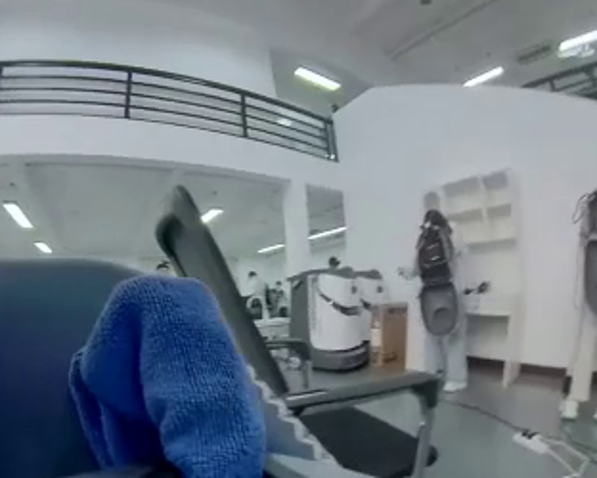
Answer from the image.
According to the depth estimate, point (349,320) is 9.7 feet from the camera.
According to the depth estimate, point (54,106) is 8.4 feet from the camera.
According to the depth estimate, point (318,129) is 16.3 feet from the camera.
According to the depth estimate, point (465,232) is 10.0 feet from the camera.
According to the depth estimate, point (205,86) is 12.5 feet from the camera.
